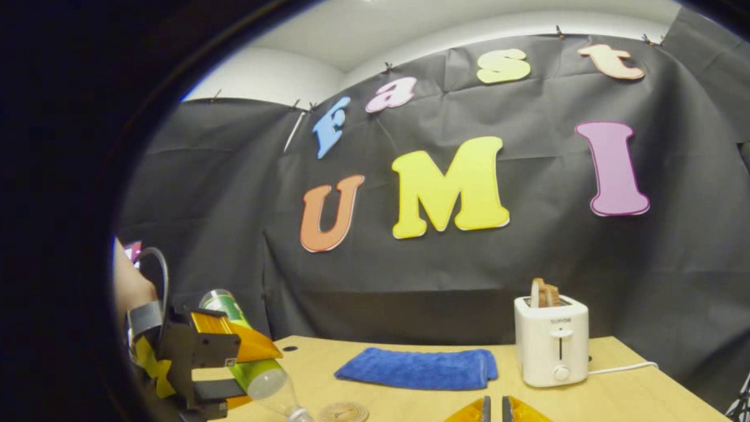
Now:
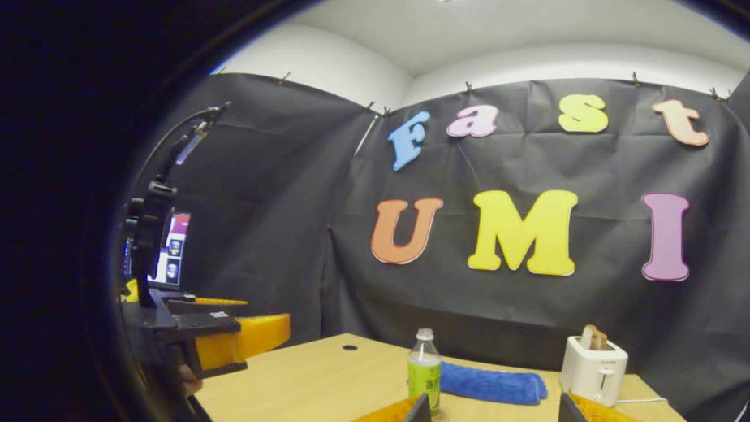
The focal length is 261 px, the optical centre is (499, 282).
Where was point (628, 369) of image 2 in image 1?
[595, 328]
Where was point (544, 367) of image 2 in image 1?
[498, 342]
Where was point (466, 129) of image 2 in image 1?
[384, 103]
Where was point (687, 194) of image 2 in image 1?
[629, 122]
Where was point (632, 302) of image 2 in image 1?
[587, 246]
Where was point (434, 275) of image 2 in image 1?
[362, 254]
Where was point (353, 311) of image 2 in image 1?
[297, 312]
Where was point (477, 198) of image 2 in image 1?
[395, 164]
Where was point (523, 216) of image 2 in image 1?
[444, 171]
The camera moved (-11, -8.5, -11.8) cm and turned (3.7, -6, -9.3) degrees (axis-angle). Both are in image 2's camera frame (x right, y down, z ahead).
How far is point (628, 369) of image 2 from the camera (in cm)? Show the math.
Same point in image 1: (595, 328)
Lens distortion: too large to triangulate
Estimated depth ≈ 71.7 cm
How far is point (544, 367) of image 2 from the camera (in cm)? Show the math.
Same point in image 1: (498, 342)
Lens distortion: too large to triangulate
Estimated depth ≈ 78.7 cm
